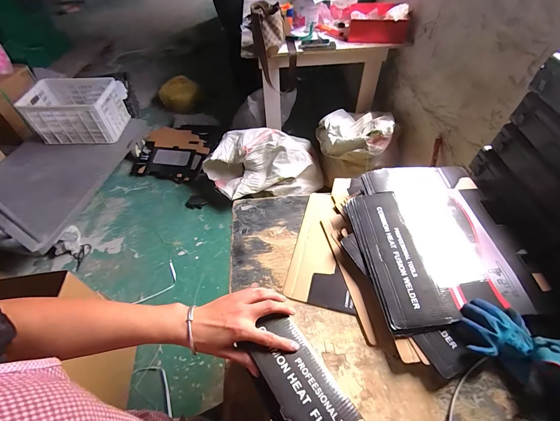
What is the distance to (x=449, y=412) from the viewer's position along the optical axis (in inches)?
20.79

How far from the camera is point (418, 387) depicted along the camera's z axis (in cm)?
55.6

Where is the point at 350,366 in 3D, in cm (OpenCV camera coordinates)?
(14.2, 31.5, 57.8)

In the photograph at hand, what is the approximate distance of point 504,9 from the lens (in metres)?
0.94

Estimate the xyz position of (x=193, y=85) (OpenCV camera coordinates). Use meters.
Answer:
(-0.736, -1.060, 2.444)

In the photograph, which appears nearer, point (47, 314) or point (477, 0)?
point (47, 314)

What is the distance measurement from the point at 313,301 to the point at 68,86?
2206 mm

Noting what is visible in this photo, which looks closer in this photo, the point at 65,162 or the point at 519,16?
the point at 519,16

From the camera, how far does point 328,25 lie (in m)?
1.69

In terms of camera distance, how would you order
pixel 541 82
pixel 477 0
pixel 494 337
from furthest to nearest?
pixel 477 0
pixel 541 82
pixel 494 337

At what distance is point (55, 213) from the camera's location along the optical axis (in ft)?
5.51

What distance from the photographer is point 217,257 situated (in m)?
1.60

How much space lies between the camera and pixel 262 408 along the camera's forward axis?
1.724 feet

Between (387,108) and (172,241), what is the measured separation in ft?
5.12

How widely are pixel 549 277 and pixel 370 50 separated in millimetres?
1396

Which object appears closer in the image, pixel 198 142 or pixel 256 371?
pixel 256 371

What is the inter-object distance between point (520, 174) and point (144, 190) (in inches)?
78.01

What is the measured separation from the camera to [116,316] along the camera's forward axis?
38.8cm

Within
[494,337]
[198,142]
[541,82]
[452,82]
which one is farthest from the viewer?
[198,142]

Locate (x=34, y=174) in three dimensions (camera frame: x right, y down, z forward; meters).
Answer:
(-1.475, -0.213, 1.715)

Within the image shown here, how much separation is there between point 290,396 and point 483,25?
52.58 inches

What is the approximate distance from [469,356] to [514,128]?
59.4cm

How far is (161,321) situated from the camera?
400mm
